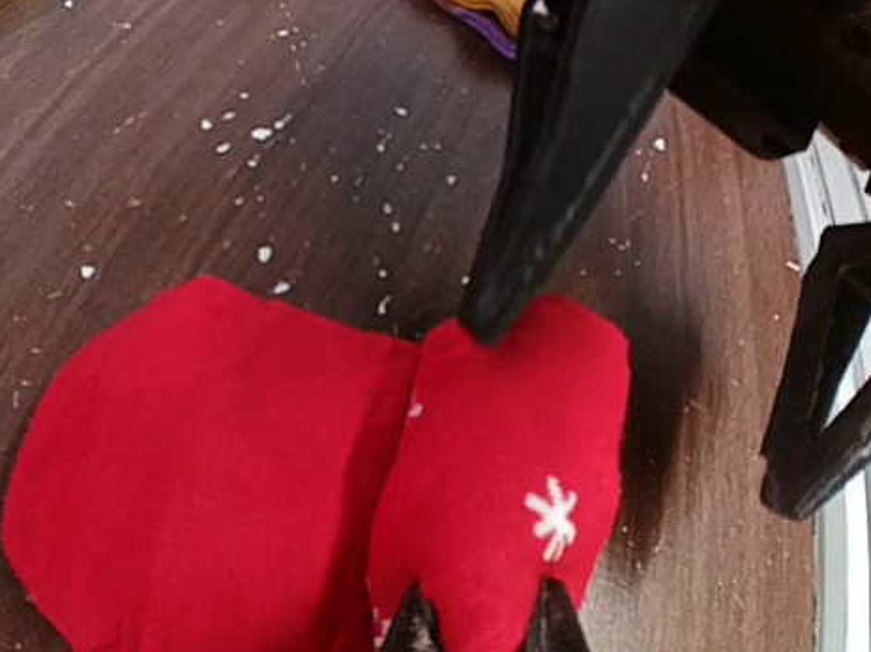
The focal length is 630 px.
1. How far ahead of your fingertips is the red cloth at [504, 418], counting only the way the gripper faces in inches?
0.6 inches
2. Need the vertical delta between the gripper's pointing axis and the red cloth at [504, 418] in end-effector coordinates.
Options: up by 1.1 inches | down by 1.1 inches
up by 1.1 inches
